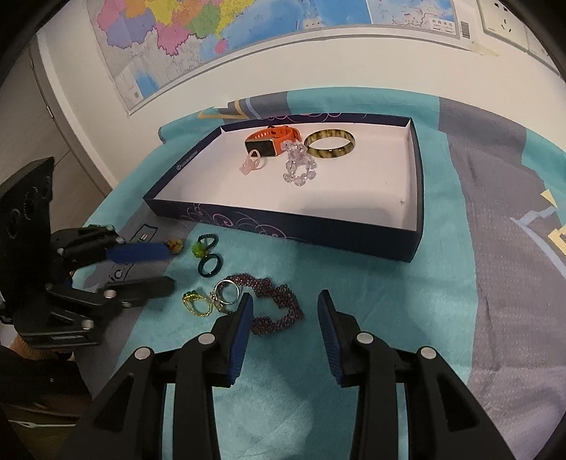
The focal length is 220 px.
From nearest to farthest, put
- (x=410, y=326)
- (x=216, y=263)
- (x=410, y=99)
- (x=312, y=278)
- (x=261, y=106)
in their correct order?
(x=410, y=326)
(x=312, y=278)
(x=216, y=263)
(x=410, y=99)
(x=261, y=106)

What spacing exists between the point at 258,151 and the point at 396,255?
205mm

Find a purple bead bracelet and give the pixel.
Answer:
[281, 303]

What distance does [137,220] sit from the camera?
26.4cm

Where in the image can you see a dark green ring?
(210, 265)

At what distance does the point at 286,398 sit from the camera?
100mm

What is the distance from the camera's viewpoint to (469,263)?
4.41 inches

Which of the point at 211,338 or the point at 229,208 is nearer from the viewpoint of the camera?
the point at 211,338

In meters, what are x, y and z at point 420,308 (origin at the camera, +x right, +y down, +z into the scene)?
(0.082, 0.039, 0.109)

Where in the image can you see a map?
[212, 28]

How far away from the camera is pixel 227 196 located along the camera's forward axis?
0.226 metres

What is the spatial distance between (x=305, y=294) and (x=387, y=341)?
0.199 ft

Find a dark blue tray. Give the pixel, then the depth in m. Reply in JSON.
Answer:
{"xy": [307, 232], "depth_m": 0.148}

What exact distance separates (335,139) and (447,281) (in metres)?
0.209

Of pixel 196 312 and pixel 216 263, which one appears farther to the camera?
pixel 216 263

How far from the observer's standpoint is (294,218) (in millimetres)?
142

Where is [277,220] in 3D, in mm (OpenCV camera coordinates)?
(-5, -16, 152)

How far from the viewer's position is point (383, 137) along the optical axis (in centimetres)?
22.4

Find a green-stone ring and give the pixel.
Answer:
(203,243)

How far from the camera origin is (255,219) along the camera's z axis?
0.163 metres

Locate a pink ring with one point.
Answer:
(252, 163)

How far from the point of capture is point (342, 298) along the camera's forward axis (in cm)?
12.9

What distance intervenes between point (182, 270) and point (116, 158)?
1.125m
